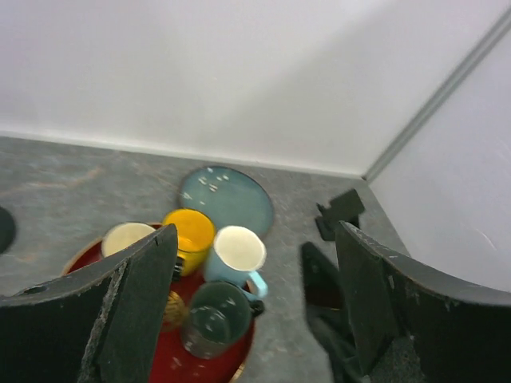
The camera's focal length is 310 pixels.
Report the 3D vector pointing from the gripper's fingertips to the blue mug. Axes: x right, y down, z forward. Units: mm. [-34, 79, 324]
